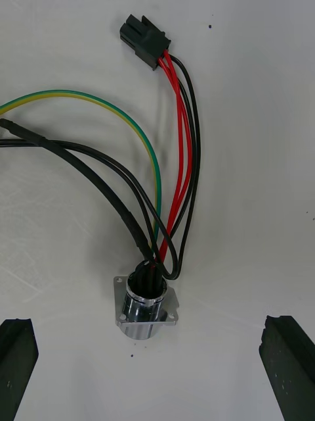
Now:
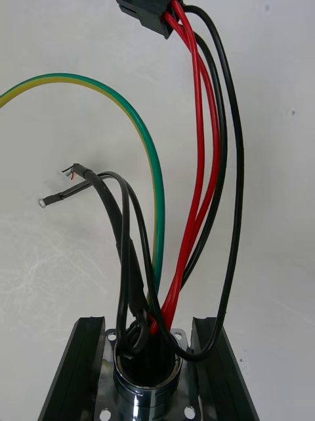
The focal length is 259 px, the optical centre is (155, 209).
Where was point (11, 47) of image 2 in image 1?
out of view
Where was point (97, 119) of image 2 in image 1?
out of view
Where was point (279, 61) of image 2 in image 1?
out of view
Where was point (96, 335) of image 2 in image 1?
on the gripper
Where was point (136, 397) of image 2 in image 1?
moved
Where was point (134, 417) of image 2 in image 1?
moved
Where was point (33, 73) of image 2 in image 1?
out of view
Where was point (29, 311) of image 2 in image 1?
out of view
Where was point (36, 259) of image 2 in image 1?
out of view
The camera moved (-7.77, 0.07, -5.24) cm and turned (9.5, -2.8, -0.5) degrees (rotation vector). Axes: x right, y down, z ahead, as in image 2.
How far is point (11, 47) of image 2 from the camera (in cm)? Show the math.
Match in image 1: out of view, so can't triangulate
Depth by eye ≈ 20.0 cm
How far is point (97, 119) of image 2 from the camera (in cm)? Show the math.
Match in image 1: out of view, so can't triangulate
Depth by eye ≈ 19.8 cm
